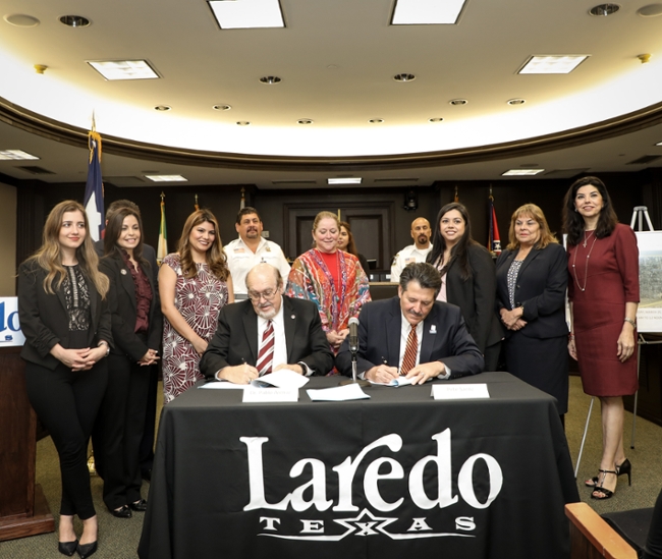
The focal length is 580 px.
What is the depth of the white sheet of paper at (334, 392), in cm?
213.7
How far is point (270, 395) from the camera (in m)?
2.119
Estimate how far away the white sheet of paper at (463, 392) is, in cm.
210.7
